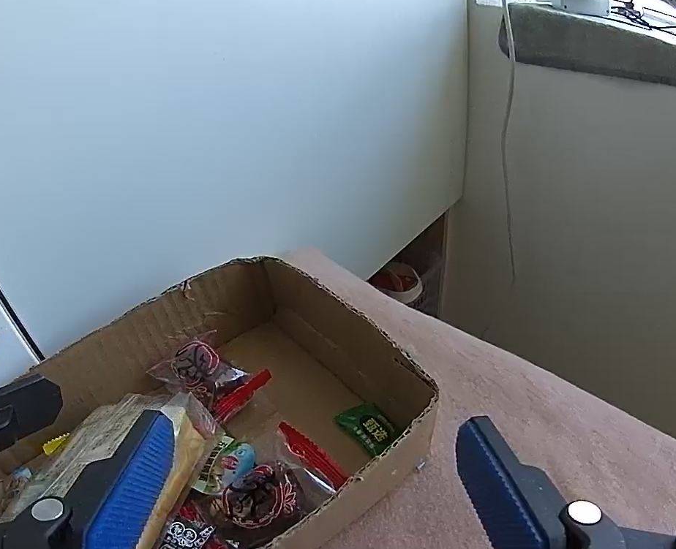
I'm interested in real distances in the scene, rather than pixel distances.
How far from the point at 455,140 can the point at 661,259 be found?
0.339 m

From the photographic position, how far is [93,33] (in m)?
0.212

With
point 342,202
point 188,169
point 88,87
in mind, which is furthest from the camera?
point 342,202

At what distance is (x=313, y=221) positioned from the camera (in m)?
0.445

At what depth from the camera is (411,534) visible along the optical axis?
20.3 cm

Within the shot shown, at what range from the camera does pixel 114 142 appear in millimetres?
254

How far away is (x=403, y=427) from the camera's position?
0.799 feet

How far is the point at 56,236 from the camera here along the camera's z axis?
0.243 metres

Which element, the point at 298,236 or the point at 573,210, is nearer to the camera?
the point at 298,236

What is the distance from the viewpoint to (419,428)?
0.194m

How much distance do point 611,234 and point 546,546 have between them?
58.9 centimetres

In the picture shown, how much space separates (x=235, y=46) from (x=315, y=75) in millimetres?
93

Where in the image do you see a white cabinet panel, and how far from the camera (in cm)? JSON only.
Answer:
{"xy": [163, 96], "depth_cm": 26.9}

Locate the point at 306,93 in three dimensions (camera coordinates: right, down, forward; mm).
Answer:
(-26, -159, 372)

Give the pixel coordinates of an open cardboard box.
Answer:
(412, 425)

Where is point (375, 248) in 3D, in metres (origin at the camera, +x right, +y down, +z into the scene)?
(0.047, -0.033, 0.558)

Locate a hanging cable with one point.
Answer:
[504,134]

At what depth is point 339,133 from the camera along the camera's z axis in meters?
0.426

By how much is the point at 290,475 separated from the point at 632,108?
55.4 centimetres

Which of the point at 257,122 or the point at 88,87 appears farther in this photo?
the point at 257,122
